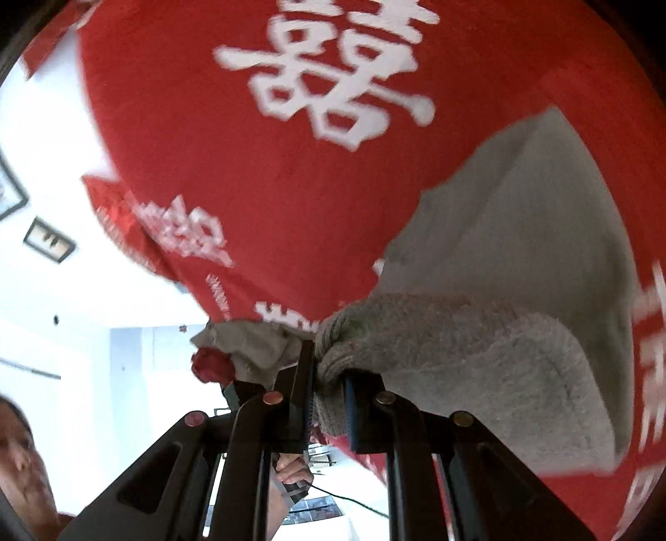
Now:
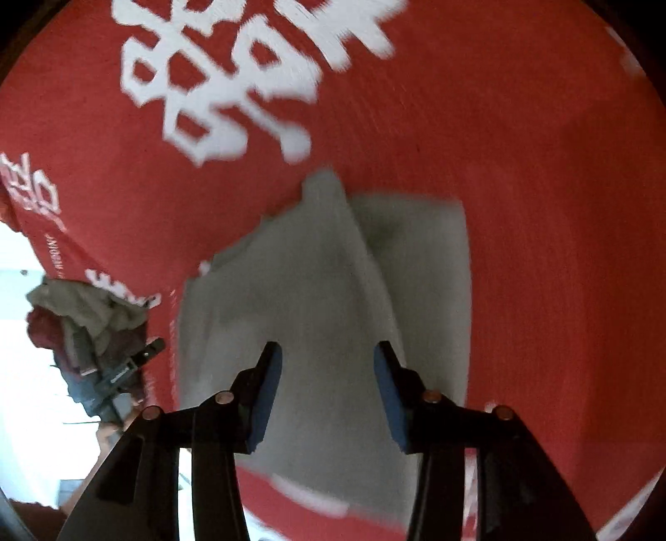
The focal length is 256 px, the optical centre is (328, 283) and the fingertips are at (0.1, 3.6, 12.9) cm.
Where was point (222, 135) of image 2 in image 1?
[366, 118]
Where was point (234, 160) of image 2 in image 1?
[382, 135]
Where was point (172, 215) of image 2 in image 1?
[341, 206]
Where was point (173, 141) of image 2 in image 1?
[327, 136]
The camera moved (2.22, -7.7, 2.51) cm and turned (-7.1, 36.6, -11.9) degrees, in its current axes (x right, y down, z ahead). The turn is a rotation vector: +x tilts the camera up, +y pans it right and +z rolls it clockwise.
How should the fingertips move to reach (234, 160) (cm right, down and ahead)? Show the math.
Match in image 1: (382, 135)
Lens distortion: large, but it has little effect on this depth
Corrected for the turn = (382, 135) rotated by (7.1, -36.6, 11.9) degrees = (248, 80)
Disparity in y = 80 - 160 = -80 px
Pixels from centre = 80 - 283 = -203 px
Depth = (focal length * move down - pixels from centre * move ahead) / disparity = (256 * (-7.7) - (-203) * 2.51) / (-80) = (-1971.2 - (-509.53)) / (-80) = -1461.67 / (-80) = 18.3 cm
Right of the camera ~ -7.7 cm
Down from the camera ~ -10.2 cm
From the fingertips = (right, down, depth) - fingertips = (-7.7, -10.2, 18.3) - (0.1, 3.6, 12.9) = (-7.8, -13.8, 5.4) cm
If I closed now, would that point be between the fingertips? no
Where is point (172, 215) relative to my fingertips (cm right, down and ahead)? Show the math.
Match in image 1: (341, 206)
Lens distortion: too large to triangulate
Depth ~ 24.6 cm
Right of the camera ~ -17.8 cm
Down from the camera ~ -7.7 cm
From the fingertips = (right, down, depth) - fingertips = (-17.8, -7.7, 24.6) - (0.1, 3.6, 12.9) = (-17.9, -11.3, 11.7) cm
If I closed now, would that point be between the fingertips? no
